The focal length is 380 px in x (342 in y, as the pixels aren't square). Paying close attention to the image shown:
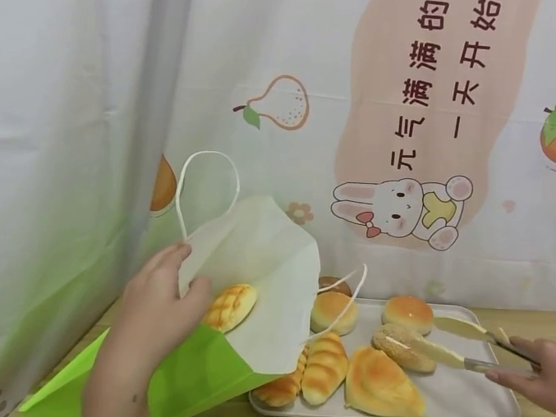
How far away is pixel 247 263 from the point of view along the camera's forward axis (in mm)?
670

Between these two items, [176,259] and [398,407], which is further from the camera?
[398,407]

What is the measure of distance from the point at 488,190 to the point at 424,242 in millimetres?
158

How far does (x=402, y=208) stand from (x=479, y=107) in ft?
0.757

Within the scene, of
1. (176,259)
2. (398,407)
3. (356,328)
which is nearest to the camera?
(176,259)

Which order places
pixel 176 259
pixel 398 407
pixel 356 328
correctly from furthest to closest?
pixel 356 328 > pixel 398 407 > pixel 176 259

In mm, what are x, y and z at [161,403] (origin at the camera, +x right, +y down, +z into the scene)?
(-113, 218, 429)

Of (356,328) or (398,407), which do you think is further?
(356,328)

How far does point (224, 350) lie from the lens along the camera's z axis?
1.274 feet

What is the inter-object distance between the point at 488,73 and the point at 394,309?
0.476 metres

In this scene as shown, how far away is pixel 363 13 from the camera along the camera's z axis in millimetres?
529

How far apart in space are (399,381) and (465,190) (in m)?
0.352

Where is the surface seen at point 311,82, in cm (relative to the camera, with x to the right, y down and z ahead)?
(5.2, -21.6, 58.4)

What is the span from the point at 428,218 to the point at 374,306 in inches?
8.47

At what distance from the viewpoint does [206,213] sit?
70.3 cm

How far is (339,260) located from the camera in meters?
0.722

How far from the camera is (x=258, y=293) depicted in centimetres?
64.9

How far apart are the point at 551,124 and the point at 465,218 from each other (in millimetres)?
227

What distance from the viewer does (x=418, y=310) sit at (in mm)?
653

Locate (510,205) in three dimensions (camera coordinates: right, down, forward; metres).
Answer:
(0.410, -0.004, 0.614)

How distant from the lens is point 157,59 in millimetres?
603

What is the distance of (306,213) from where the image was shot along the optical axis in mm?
681
